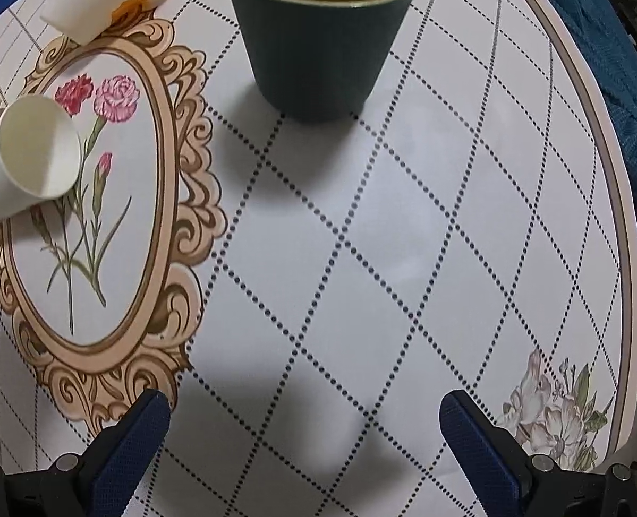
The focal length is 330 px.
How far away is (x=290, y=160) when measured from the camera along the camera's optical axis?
0.592ft

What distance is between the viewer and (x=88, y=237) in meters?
0.172

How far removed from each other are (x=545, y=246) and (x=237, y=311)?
20.5 centimetres

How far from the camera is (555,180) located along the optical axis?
0.189 meters

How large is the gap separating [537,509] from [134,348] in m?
0.206

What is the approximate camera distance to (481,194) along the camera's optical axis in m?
0.185

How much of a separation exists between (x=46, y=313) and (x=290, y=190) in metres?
0.188

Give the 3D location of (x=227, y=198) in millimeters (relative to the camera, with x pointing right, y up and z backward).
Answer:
(-51, 35, -178)

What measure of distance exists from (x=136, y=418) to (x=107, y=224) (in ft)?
0.464

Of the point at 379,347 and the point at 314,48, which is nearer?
the point at 314,48

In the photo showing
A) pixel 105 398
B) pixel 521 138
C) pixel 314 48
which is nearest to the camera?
pixel 314 48

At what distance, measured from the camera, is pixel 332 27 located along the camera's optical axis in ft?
0.297

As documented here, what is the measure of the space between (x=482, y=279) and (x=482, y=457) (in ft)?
0.428

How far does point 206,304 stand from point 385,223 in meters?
0.110

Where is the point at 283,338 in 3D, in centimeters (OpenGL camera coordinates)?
(-1.9, -4.4, -17.6)

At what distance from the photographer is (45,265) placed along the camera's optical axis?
0.170m

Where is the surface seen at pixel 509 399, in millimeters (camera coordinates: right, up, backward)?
(132, -91, -181)

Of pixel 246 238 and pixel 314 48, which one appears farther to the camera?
pixel 246 238

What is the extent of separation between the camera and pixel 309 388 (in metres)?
0.175

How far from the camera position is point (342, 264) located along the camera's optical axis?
0.179 m

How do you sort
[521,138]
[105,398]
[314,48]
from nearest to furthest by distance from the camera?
[314,48] < [105,398] < [521,138]

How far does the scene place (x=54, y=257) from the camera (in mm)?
171
